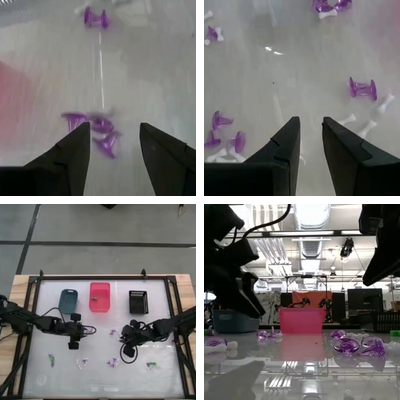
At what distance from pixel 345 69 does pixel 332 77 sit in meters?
0.02

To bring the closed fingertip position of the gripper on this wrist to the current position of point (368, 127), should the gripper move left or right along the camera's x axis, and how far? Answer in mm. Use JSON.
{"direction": "right", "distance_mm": 63}

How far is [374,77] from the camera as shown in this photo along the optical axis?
0.21 meters

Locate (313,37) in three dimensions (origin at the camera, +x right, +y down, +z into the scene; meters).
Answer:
(0.016, -0.081, 0.237)

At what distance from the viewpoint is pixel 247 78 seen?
232 millimetres

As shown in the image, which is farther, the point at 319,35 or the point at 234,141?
the point at 319,35

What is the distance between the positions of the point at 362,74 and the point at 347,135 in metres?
0.15

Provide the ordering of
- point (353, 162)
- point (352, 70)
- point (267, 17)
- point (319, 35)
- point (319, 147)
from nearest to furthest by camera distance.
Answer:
point (353, 162) < point (319, 147) < point (352, 70) < point (319, 35) < point (267, 17)

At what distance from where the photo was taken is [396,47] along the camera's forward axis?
217 millimetres

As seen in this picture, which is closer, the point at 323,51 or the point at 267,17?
the point at 323,51

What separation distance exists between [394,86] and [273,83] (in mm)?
143

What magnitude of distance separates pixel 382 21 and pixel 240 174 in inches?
10.07

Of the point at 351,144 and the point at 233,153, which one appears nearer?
the point at 351,144

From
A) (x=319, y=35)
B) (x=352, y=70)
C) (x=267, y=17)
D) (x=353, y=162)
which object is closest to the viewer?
(x=353, y=162)

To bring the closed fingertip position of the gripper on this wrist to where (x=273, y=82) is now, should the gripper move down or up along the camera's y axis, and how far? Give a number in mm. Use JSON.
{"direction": "up", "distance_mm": 38}

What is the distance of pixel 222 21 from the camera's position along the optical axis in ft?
0.88

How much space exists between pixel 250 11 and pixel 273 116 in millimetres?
171

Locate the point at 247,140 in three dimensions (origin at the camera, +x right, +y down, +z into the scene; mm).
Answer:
(-64, 50, 206)

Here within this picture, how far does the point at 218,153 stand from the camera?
20.5 cm

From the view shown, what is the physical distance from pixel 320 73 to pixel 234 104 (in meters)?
0.11

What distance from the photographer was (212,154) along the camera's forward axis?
20.6cm

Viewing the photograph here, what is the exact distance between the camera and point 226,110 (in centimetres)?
22.1

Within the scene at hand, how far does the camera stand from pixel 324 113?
20.4 centimetres

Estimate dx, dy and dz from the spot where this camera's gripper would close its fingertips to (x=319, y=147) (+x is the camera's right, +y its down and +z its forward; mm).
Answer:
(10, 35, 84)

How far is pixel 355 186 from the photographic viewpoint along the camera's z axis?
6.4 centimetres

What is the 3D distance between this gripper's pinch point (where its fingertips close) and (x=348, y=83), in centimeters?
11.7

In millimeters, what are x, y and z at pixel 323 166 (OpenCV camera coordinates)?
(22, 72, 187)
